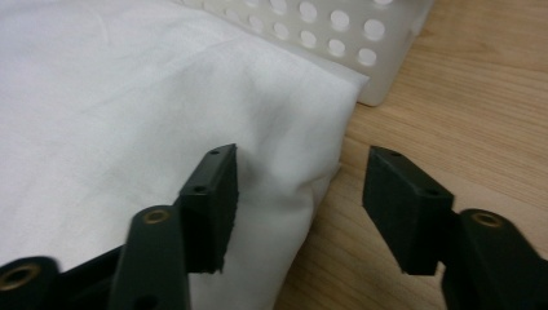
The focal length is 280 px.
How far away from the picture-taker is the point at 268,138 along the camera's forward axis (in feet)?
0.365

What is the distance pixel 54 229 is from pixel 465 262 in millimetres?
134

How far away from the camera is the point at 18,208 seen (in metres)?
0.115

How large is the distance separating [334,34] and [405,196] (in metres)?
0.083

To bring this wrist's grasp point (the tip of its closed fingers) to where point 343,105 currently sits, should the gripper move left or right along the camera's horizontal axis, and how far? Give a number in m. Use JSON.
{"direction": "right", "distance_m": 0.021}

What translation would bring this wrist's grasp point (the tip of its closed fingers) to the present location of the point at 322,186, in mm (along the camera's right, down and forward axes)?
(14, 8, 18)

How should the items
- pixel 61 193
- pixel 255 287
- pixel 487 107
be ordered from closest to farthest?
1. pixel 255 287
2. pixel 61 193
3. pixel 487 107

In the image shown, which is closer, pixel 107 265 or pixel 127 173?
pixel 107 265

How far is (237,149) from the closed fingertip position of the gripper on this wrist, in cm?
2.5

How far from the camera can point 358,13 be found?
119 mm

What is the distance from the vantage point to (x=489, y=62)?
0.168 m

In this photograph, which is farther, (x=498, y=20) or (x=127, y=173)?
(x=498, y=20)

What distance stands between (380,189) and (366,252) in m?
0.052

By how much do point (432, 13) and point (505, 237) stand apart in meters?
0.184

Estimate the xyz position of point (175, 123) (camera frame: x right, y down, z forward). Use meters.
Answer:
(-0.045, -0.014, 0.127)

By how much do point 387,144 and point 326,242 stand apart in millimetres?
62

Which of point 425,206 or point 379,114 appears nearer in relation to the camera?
point 425,206

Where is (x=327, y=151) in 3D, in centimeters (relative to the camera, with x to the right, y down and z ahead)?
(2.2, -0.1, 11.5)

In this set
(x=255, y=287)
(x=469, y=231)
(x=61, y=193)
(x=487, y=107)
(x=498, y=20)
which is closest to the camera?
(x=469, y=231)

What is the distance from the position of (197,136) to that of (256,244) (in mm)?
55

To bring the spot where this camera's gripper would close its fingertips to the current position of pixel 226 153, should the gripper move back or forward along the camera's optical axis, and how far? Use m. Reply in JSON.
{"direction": "back", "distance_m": 0.019}

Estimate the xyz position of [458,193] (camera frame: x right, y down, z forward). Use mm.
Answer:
(89, 18, 134)

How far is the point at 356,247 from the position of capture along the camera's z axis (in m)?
0.127

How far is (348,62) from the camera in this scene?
13.6 cm

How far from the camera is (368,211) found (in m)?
0.094

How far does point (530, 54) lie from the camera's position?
0.168 m

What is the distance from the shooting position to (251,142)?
0.367 ft
